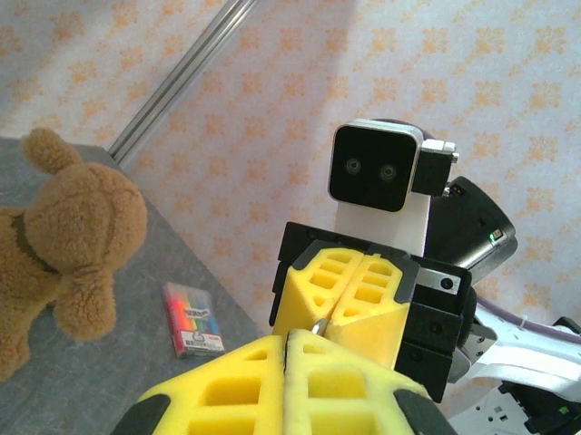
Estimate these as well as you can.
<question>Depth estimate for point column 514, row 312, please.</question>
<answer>70.5 centimetres</answer>
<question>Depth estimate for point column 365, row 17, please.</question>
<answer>70.5 centimetres</answer>
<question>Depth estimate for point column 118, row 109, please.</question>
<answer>76.1 centimetres</answer>
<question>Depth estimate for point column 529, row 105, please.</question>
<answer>65.3 centimetres</answer>
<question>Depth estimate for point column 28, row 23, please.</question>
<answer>48.9 centimetres</answer>
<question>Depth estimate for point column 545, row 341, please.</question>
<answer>34.4 centimetres</answer>
